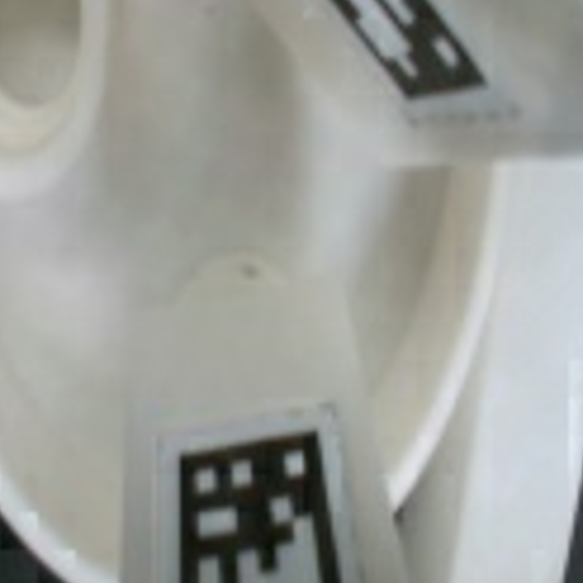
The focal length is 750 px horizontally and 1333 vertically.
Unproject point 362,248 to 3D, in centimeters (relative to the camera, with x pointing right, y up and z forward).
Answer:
(1.4, 0.5, 15.1)

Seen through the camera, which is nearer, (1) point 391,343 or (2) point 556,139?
(2) point 556,139

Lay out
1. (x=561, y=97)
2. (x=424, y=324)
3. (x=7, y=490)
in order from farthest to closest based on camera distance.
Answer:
(x=424, y=324), (x=7, y=490), (x=561, y=97)

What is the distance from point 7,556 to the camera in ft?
0.520

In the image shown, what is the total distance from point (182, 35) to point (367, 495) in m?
0.066

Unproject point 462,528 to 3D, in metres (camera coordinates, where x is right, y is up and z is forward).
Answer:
(0.031, -0.024, 0.138)

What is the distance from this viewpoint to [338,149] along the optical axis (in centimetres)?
14.8

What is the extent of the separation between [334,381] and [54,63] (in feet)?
0.215

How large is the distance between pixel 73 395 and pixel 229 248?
0.035 metres

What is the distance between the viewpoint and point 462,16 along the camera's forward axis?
7.8 centimetres

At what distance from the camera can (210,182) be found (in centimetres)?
14.5

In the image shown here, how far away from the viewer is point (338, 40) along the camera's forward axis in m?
0.107

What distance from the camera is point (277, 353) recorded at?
117 millimetres

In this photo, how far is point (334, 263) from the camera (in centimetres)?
15.1

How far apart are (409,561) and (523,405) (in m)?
0.036

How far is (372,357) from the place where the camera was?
6.09 inches

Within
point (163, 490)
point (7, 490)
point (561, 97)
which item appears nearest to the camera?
point (561, 97)

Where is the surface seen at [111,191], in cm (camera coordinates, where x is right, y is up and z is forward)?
(-3.5, 1.1, 14.3)

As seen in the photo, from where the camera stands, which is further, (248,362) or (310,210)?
(310,210)

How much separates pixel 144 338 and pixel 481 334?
60 mm

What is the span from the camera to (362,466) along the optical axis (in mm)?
103

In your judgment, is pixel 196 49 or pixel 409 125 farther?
pixel 196 49

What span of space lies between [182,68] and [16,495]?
0.176ft
